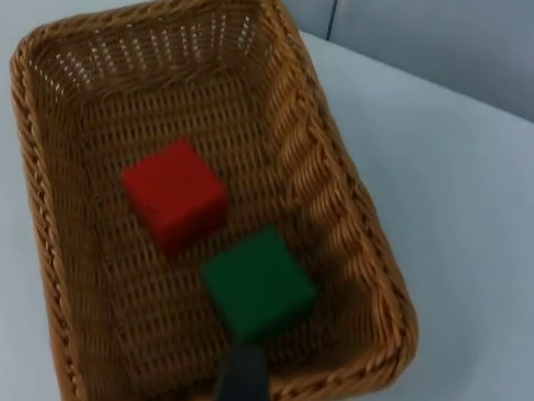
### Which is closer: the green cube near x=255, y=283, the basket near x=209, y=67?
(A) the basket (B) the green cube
B

